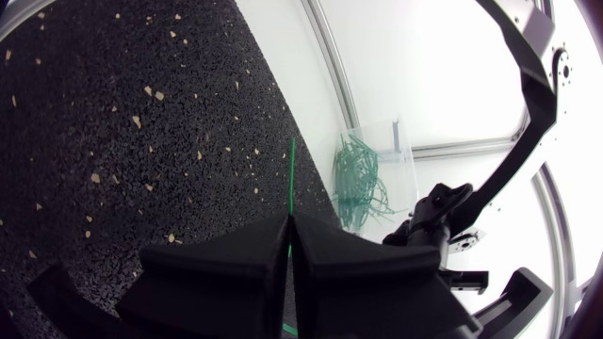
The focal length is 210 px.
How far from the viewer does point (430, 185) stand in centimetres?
63.3

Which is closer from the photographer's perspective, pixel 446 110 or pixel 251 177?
pixel 251 177

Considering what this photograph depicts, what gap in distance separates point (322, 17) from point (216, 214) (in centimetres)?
53.7

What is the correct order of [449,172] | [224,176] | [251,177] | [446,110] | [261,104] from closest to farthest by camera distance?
[224,176] → [251,177] → [261,104] → [446,110] → [449,172]

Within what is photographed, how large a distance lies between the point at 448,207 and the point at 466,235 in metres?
0.06

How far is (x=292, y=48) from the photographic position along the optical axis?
13.18 inches

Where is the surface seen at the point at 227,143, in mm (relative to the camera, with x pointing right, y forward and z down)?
(-51, 163, -12)

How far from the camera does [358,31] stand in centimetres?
49.2

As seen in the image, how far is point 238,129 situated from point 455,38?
0.63 m

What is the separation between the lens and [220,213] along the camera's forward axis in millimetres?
148

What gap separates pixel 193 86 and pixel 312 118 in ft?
0.89

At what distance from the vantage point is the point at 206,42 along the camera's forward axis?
144 mm

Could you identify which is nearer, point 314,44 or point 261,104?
point 261,104

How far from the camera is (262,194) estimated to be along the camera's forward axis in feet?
0.66

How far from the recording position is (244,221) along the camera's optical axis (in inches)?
6.75

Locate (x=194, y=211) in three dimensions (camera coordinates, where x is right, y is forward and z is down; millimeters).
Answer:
(-64, 126, 34)

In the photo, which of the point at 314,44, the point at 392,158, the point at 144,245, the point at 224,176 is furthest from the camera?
the point at 314,44

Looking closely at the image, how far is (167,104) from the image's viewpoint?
11.3 cm

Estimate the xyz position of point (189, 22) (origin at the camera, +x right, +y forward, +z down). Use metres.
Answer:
(-0.079, 0.126, -0.105)

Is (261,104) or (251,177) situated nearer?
(251,177)

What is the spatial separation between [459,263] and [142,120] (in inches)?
28.27

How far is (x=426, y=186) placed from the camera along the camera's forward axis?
63.5 centimetres
